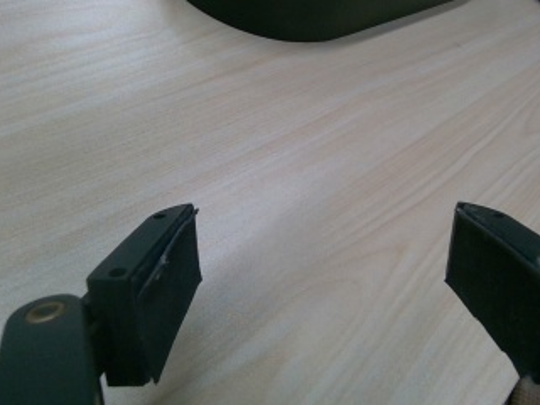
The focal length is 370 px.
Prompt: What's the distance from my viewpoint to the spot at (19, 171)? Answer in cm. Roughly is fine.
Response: 14

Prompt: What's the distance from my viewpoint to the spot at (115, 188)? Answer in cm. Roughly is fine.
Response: 14

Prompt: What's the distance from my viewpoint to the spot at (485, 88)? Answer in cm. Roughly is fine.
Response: 24

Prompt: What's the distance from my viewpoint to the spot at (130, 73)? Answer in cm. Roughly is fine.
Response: 17

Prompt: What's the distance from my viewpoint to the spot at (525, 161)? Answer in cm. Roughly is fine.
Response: 21

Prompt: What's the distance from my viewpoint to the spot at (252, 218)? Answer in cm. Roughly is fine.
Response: 15

